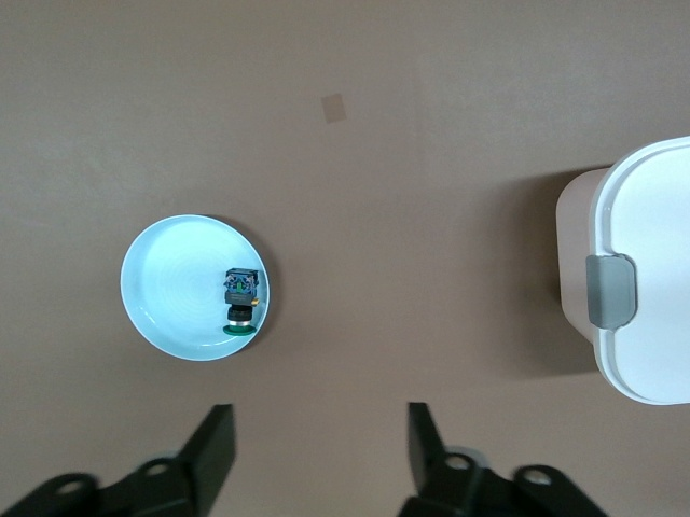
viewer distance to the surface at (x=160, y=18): 47.4 cm
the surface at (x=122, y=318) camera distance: 54.4 cm
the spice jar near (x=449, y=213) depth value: no spice jar visible
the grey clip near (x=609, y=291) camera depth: 35.8 cm
